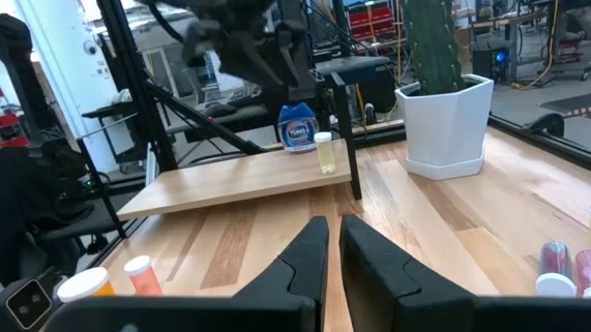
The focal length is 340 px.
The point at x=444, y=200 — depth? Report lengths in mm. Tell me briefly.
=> The camera sees the point at x=444, y=200 at a depth of 489 mm.
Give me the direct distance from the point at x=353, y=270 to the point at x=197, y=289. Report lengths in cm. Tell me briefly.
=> The point at x=353, y=270 and the point at x=197, y=289 are 39.4 cm apart.
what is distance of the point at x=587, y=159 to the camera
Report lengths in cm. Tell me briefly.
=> Measured from the camera, the point at x=587, y=159 is 50.2 cm away.
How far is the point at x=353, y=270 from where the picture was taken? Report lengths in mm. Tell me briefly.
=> In camera coordinates, the point at x=353, y=270 has a depth of 82 mm.
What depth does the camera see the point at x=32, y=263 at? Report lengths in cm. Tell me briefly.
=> The distance between the lens and the point at x=32, y=263 is 144.7 cm.
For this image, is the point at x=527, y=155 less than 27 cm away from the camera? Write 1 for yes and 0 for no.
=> 0
